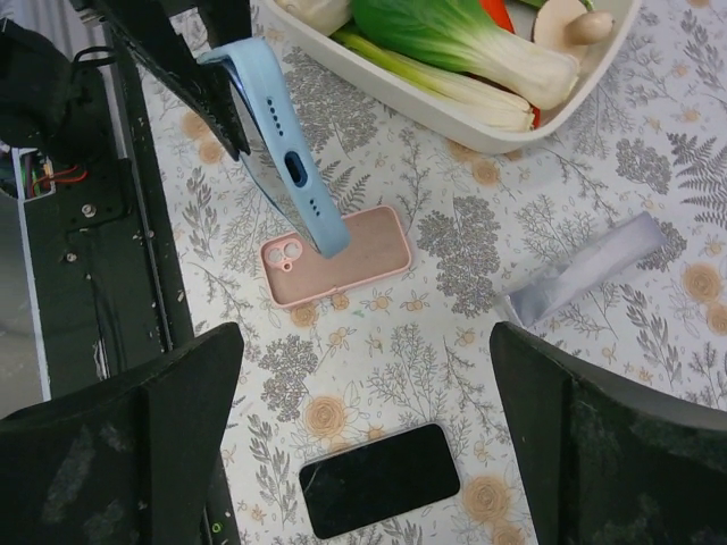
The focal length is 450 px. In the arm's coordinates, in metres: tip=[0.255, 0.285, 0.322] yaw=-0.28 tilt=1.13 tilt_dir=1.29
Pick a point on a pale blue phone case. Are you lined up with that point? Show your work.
Pale blue phone case: at (286, 175)
Going straight down, the gripper lands at: (369, 375)
Gap right in the image ≈ -0.023 m
Gap up in the image ≈ 0.047 m
Image right, in the arm's axes = (cos(yaw), sin(yaw)) = (cos(-0.28), sin(-0.28)) = (0.961, -0.276)
Image up, in the arm's axes = (-sin(yaw), cos(yaw)) = (0.276, 0.961)
Move = gap right × image right + gap up × image up = -0.023 × (0.961, -0.276) + 0.047 × (0.276, 0.961) = (-0.009, 0.052) m
Target = tip + move = (0.255, 0.285) + (-0.009, 0.052) = (0.246, 0.337) m
Distance to move = √((-0.009)² + 0.052²) = 0.053 m
Lined up (within 0.02 m)? 0.053 ≥ 0.02, so no
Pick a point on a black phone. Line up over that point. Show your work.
Black phone: at (392, 476)
Going straight down, the gripper lands at: (369, 375)
Gap right in the image ≈ 0.020 m
Gap up in the image ≈ -0.094 m
Image right, in the arm's axes = (cos(yaw), sin(yaw)) = (cos(-0.28), sin(-0.28)) = (0.961, -0.276)
Image up, in the arm's axes = (-sin(yaw), cos(yaw)) = (0.276, 0.961)
Move = gap right × image right + gap up × image up = 0.020 × (0.961, -0.276) + (-0.094) × (0.276, 0.961) = (-0.007, -0.096) m
Target = tip + move = (0.255, 0.285) + (-0.007, -0.096) = (0.248, 0.189) m
Distance to move = √((-0.007)² + (-0.096)²) = 0.096 m
Lined up before moving (within 0.02 m)? 0.096 ≥ 0.02, so no
